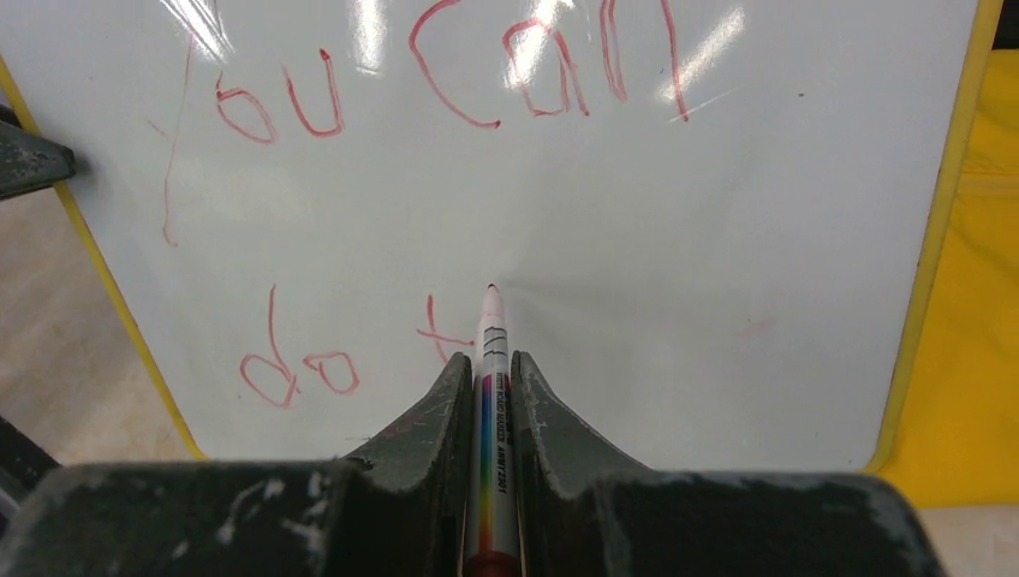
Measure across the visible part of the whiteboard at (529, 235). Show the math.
Real size ≈ 33.7 cm
Endpoints: (93, 235), (923, 235)
Size in the image = 923 - 93 = 830 px
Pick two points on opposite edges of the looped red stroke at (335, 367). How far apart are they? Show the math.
Real size ≈ 2.4 cm
Endpoints: (319, 353), (356, 387)
Size in the image = √((356 - 319)² + (387 - 353)²) = 50 px
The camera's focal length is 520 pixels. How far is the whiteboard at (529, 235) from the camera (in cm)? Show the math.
Depth = focal length · real size / size in the image = 520 · 33.7 / 830 = 21.1 cm
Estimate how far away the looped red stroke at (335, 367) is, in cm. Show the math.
Depth = focal length · real size / size in the image = 520 · 2.4 / 50 = 25.0 cm
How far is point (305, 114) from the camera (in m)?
0.195
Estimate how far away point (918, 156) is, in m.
0.167
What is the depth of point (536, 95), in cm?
17.9
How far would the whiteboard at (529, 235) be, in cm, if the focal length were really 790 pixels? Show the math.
Depth = focal length · real size / size in the image = 790 · 33.7 / 830 = 32.1 cm
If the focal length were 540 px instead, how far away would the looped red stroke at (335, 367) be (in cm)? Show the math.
Depth = focal length · real size / size in the image = 540 · 2.4 / 50 = 25.9 cm
